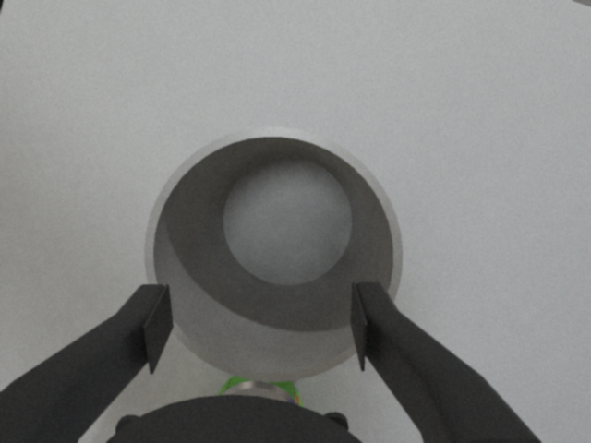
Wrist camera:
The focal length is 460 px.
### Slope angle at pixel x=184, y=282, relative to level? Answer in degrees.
89

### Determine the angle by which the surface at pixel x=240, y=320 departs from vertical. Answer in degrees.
1

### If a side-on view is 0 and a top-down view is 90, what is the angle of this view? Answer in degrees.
83

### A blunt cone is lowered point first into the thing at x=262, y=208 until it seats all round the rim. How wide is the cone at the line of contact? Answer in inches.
5.1

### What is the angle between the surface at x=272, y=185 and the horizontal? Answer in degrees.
0

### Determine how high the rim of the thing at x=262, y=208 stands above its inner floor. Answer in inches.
6.7

